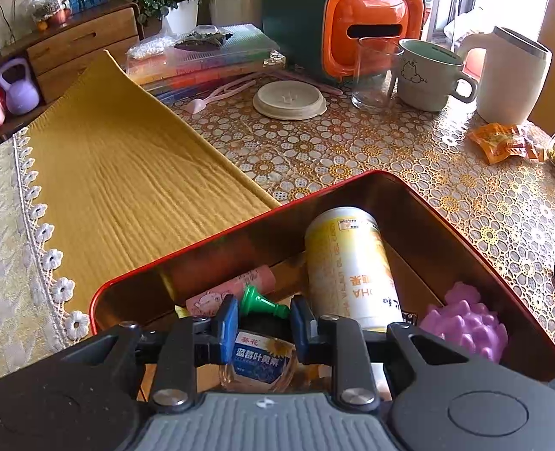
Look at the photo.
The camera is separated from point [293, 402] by six centimetres.
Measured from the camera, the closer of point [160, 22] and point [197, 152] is point [197, 152].
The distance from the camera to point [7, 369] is fifteen centimetres.
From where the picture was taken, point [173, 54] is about thirty-four centimetres away.
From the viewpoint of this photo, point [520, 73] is twenty-seven centimetres away.
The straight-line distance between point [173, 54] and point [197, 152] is seventeen centimetres.
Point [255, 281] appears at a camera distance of seventeen centimetres.
